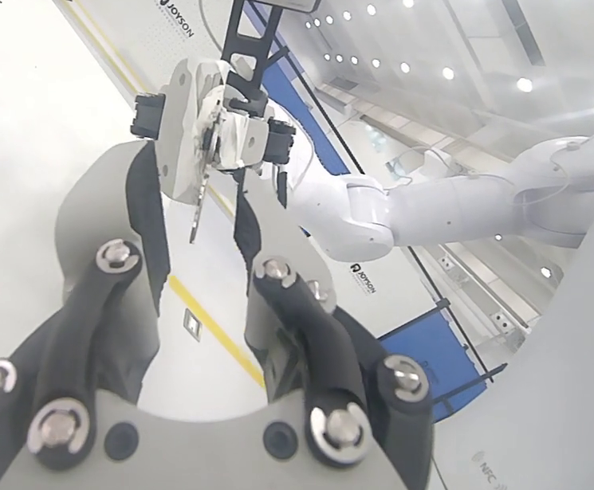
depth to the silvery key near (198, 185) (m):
0.14
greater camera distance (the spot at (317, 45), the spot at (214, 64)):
spot at (317, 45)
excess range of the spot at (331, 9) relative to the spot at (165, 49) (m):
3.63
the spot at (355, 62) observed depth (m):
6.80
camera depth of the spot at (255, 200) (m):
0.11
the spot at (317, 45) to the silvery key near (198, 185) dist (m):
7.31
